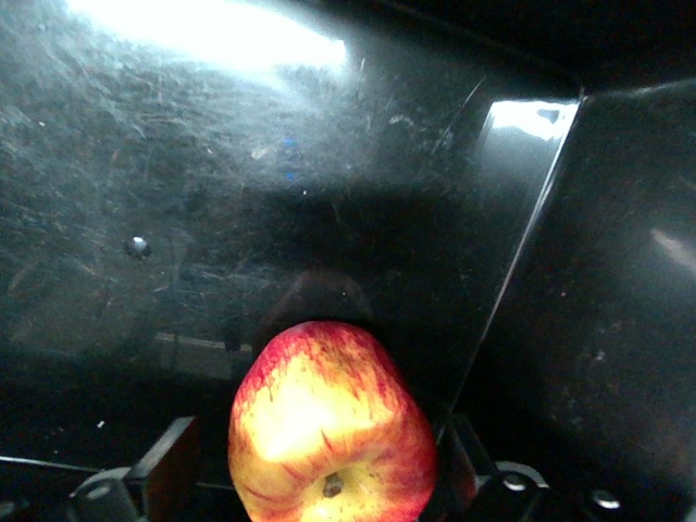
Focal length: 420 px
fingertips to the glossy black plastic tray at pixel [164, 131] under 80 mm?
no

